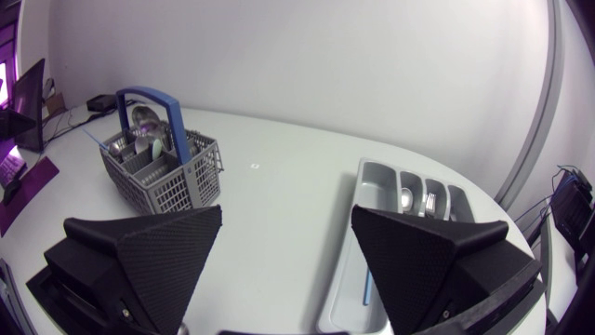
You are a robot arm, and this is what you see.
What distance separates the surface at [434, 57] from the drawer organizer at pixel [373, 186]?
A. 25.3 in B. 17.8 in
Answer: B
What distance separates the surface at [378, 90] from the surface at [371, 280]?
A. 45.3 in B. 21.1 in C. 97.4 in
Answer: B
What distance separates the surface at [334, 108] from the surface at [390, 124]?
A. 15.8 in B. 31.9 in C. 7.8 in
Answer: C
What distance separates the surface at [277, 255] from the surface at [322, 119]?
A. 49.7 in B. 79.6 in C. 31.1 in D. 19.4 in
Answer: D
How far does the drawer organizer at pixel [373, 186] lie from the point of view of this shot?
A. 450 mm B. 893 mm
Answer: A
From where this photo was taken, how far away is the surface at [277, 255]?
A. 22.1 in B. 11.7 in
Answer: B
